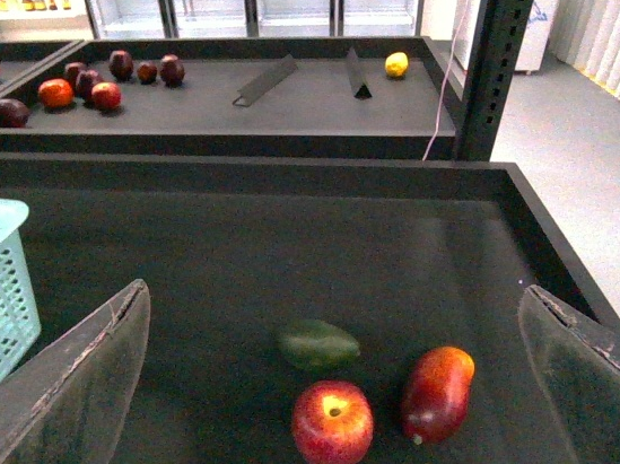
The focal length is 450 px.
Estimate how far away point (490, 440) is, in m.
0.45
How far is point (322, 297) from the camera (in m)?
0.64
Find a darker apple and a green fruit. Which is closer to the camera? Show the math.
Darker apple: pixel (438, 392), depth ≈ 46.1 cm
Green fruit: pixel (319, 346), depth ≈ 51.8 cm
Depths: 46.1 < 51.8
Closer to the camera: darker apple
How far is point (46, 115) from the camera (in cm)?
119.5
